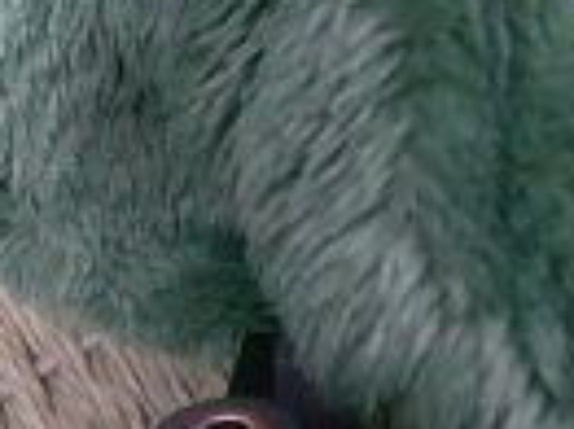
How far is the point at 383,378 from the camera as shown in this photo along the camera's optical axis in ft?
0.238

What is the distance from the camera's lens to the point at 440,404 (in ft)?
0.228

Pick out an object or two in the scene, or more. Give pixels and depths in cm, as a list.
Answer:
- green plush toy (471, 137): 7.1 cm

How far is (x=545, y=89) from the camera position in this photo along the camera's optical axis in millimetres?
70

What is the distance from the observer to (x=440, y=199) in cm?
7.1

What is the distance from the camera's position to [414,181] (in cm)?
7.1

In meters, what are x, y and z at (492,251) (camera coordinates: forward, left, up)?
(0.069, -0.015, -0.003)

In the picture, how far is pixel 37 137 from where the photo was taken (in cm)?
9.2

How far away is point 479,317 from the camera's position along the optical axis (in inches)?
2.71

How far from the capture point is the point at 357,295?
73 mm

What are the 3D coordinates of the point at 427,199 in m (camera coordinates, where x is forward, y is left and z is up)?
(0.071, -0.011, 0.001)

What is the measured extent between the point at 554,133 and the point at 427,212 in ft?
0.037
